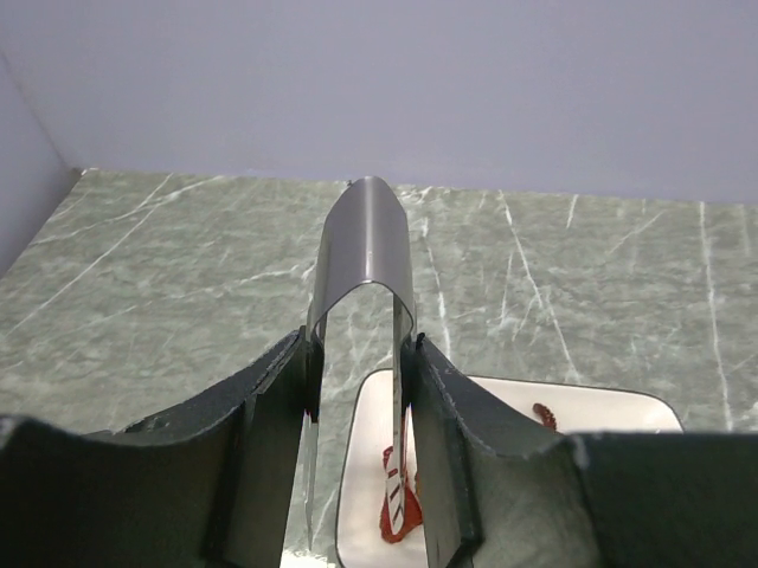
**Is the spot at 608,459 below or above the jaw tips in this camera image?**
below

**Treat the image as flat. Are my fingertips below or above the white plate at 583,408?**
above

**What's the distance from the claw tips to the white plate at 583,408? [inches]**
11.4

